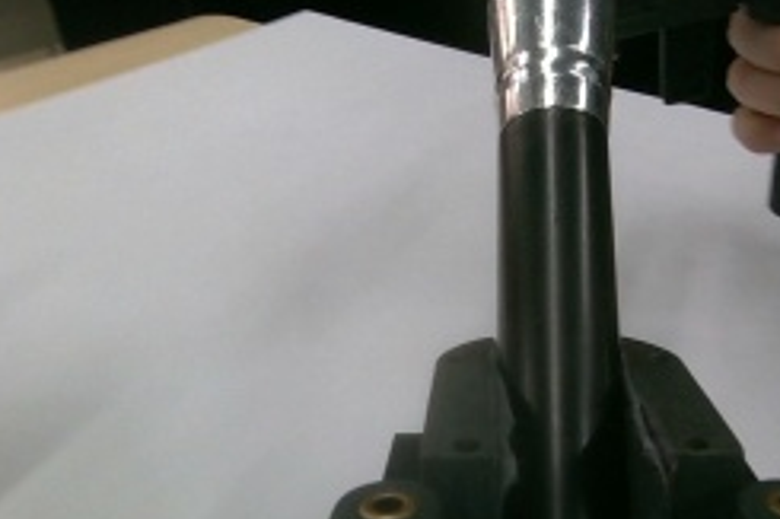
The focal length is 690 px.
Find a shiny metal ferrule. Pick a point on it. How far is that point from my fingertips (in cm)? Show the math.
Where the fingertips would meet: at (547, 399), depth ≈ 11.4 cm
Shiny metal ferrule: at (549, 11), depth ≈ 8.6 cm
Forward = object depth - fingertip depth = 8.6 - 11.4 = -2.8 cm
Right of the fingertips ≈ -0.2 cm
Down from the fingertips ≈ -5.0 cm
Total distance = √(forward² + right² + down²) = √((-2.8)² + (-0.2)² + (-5.0)²) = 5.7 cm
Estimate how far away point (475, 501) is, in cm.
7.3
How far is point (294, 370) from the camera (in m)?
0.256
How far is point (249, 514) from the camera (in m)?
0.207
